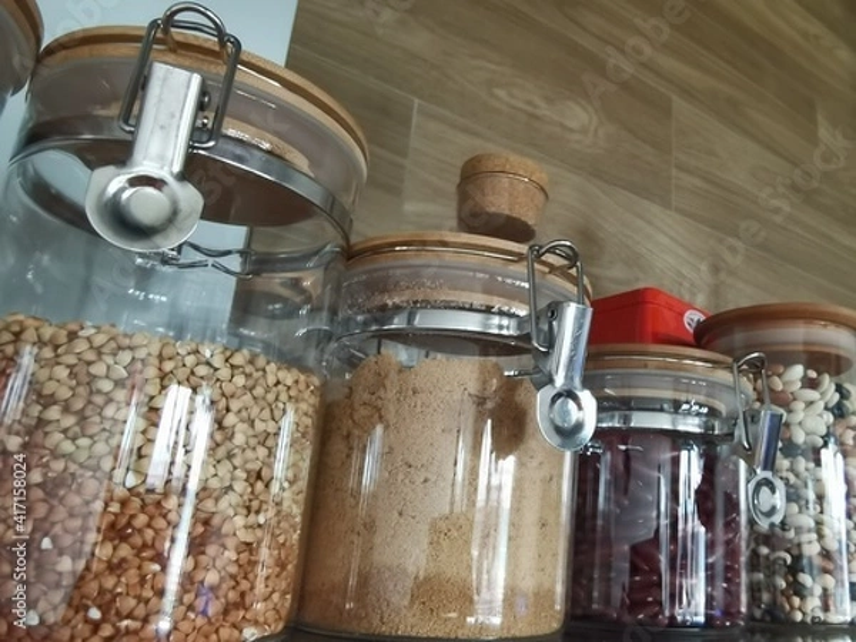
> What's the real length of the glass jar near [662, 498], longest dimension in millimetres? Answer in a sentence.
In the real world, the longest dimension of the glass jar near [662, 498] is about 126mm.
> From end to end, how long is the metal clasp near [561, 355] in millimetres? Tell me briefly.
Physically, the metal clasp near [561, 355] is about 77mm in length.
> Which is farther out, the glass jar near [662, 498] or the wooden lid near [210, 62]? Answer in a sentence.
Of the glass jar near [662, 498] and the wooden lid near [210, 62], the more distant from the viewpoint is the glass jar.
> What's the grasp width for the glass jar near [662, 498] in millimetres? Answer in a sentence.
The real width of the glass jar near [662, 498] is roughly 87mm.
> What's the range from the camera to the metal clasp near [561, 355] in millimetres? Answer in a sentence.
The range from the camera to the metal clasp near [561, 355] is 479mm.
